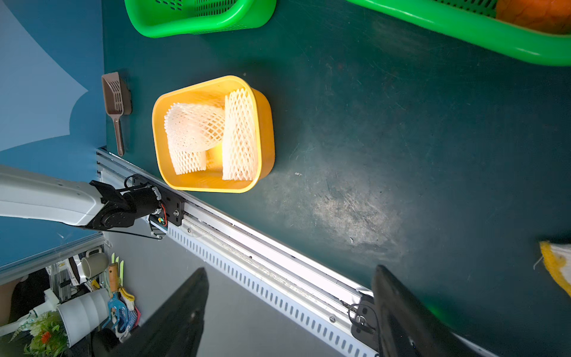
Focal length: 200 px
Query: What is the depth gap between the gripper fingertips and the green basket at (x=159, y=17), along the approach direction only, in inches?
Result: 13.6 inches
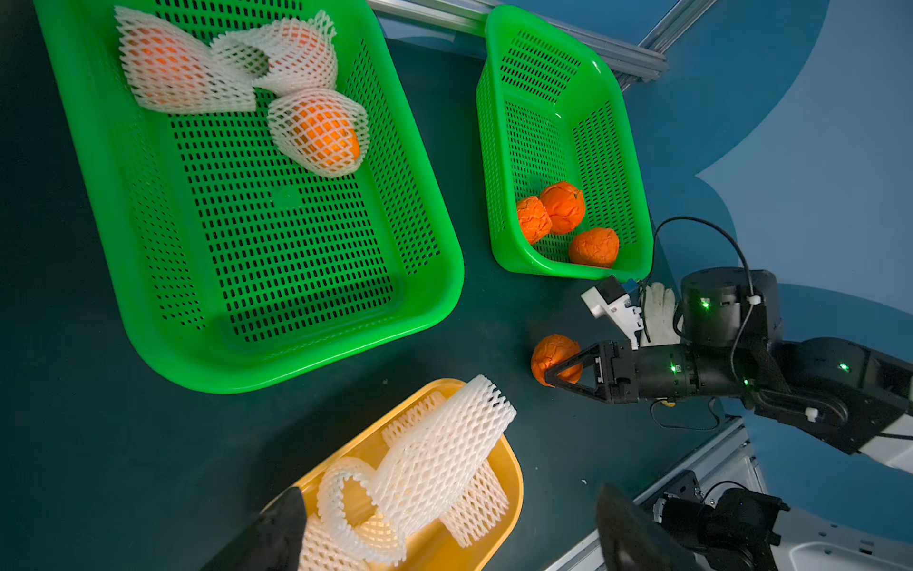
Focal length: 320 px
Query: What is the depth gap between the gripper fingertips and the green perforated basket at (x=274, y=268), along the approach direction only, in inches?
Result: 9.8 inches
